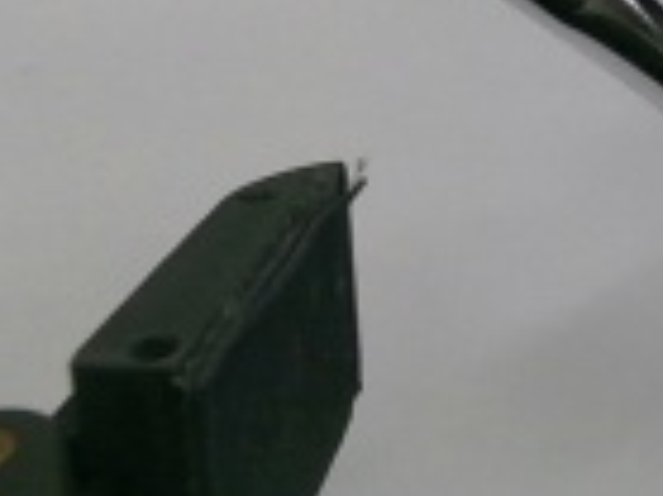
the spot at pixel (x=164, y=474) depth (cm):
7.2
the spot at pixel (x=336, y=188) z distance from camera (cm):
9.6
depth order the spot at pixel (x=383, y=465) vs the spot at pixel (x=274, y=369) - farther:
spot at pixel (x=383, y=465)
